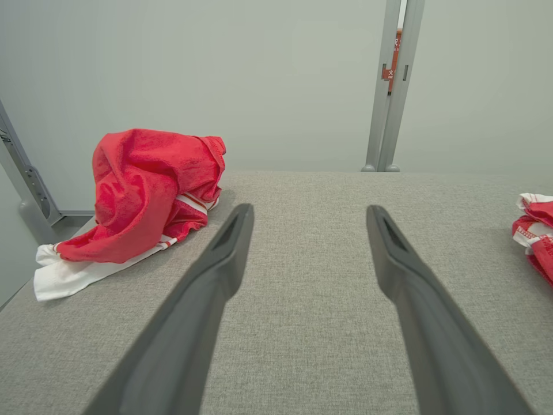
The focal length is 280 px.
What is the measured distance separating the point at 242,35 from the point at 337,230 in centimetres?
52.2

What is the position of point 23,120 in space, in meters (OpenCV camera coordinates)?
(-0.668, -0.229, 0.763)

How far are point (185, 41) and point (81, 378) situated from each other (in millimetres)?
652

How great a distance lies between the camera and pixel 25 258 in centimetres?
66.2

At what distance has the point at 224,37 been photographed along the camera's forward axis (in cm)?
62.1

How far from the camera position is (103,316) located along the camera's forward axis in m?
0.262

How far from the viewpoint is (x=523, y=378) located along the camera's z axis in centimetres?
18.7

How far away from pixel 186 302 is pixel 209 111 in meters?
0.714

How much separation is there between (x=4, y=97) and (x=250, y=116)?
0.628 meters

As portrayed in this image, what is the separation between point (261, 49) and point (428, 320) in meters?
0.688

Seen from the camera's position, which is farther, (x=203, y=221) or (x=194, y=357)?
(x=203, y=221)

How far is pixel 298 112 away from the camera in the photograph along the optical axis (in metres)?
0.699

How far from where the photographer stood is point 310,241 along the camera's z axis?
0.315m

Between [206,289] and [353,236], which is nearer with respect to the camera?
[206,289]

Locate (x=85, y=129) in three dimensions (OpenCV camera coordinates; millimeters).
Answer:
(-502, -207, 766)

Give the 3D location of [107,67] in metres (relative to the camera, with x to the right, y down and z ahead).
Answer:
(-0.398, -0.331, 0.675)

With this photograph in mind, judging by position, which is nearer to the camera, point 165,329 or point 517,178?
point 165,329

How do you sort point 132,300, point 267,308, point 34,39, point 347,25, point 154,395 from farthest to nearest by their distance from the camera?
point 34,39, point 347,25, point 132,300, point 267,308, point 154,395

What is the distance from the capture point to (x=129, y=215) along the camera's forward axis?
0.270 metres

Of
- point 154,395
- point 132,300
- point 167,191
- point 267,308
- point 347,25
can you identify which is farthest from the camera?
point 347,25

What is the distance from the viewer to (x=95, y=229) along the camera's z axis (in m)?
0.320

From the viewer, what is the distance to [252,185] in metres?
0.438

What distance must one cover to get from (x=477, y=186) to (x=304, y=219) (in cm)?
28.3
